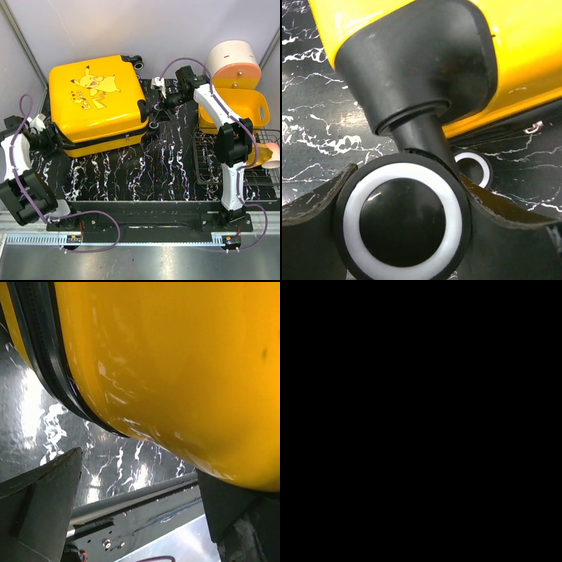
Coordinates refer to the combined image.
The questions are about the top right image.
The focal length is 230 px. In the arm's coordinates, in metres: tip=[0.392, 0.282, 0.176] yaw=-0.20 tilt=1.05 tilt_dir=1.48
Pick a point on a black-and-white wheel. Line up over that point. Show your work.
Black-and-white wheel: pixel (402, 224)
Going straight down, the gripper lands at: (403, 172)
Offset right in the picture ≈ 0.013 m
Offset up in the picture ≈ -0.022 m
Picture right, in the arm's axes = (cos(yaw), sin(yaw)) = (cos(-0.20), sin(-0.20)) = (0.980, -0.199)
Picture up, in the arm's axes = (-sin(yaw), cos(yaw)) = (0.199, 0.980)
Move = offset right * picture right + offset up * picture up = 0.013 * (0.980, -0.199) + (-0.022) * (0.199, 0.980) = (0.008, -0.024) m
Target = tip + move = (0.392, 0.282) + (0.008, -0.024) = (0.400, 0.258) m
Distance to move = sqrt(0.008^2 + (-0.024)^2) = 0.025 m
Lined up to begin with (within 0.02 m)? 0.025 >= 0.02, so no
